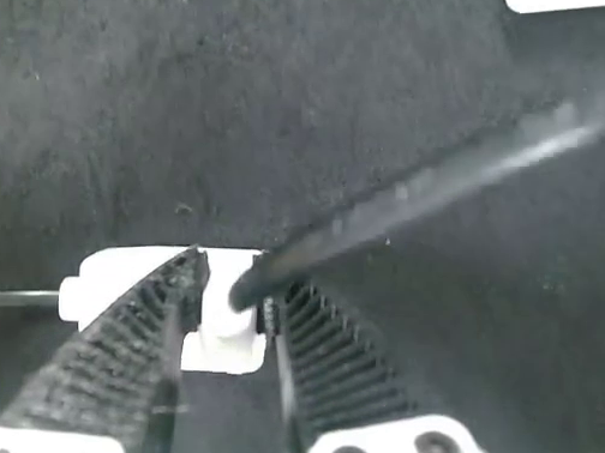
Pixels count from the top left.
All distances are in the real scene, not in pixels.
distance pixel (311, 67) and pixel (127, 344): ~8.9 cm
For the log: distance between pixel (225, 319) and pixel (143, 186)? ~5.5 cm
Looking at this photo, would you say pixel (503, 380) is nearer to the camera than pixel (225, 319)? no
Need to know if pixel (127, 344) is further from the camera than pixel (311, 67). no
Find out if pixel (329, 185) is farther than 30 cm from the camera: no
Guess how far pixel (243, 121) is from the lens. ~15.0 cm
